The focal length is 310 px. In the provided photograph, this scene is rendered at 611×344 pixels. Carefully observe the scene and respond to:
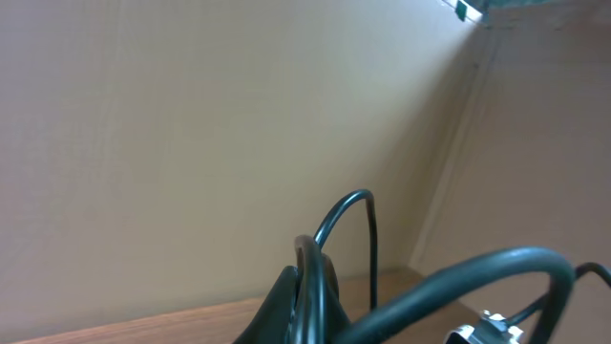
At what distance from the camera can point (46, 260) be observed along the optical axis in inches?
17.68

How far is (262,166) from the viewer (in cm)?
60.2

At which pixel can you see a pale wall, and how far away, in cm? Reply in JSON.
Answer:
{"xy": [191, 143], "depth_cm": 51.4}

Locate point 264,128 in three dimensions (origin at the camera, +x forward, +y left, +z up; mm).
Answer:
(579, 77, 83)

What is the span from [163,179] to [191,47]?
0.699 ft

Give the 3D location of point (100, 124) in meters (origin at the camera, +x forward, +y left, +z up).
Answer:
(0.435, 0.291, 0.069)

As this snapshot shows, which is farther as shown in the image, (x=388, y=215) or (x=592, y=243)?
(x=388, y=215)

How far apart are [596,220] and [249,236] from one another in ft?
2.41

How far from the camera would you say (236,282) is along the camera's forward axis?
0.65 metres

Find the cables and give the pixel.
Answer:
(358, 194)

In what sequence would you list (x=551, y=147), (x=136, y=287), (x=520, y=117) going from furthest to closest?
(x=520, y=117) → (x=551, y=147) → (x=136, y=287)

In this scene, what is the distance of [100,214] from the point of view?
18.51 inches

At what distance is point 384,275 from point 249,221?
19.47 inches

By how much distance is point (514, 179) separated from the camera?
78.5 cm

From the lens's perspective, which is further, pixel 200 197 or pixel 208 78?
pixel 200 197

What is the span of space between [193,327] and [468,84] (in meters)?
0.93

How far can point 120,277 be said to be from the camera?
0.52 metres

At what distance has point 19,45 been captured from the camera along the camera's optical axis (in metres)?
0.36

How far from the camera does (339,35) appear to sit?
61.0 centimetres
